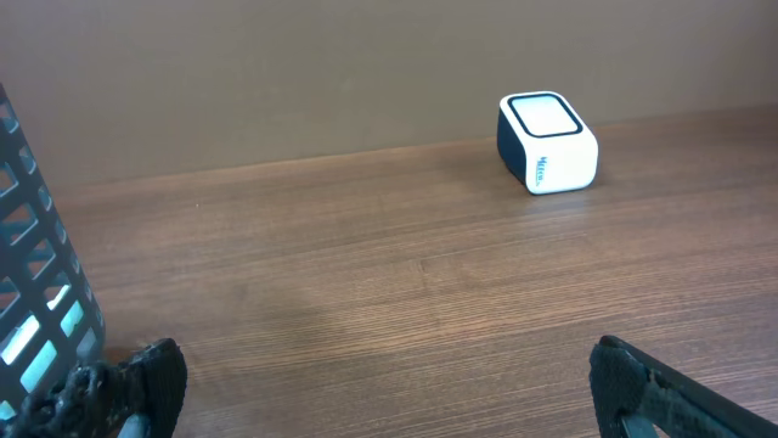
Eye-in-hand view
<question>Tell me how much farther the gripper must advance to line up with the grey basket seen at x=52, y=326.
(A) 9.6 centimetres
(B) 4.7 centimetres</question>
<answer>(A) 9.6 centimetres</answer>
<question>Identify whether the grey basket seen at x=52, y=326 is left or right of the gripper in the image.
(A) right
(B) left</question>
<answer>(B) left</answer>
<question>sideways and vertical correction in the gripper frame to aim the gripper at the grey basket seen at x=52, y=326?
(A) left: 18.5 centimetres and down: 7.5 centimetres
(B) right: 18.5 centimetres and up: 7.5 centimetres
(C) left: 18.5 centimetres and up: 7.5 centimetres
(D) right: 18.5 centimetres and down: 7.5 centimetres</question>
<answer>(A) left: 18.5 centimetres and down: 7.5 centimetres</answer>
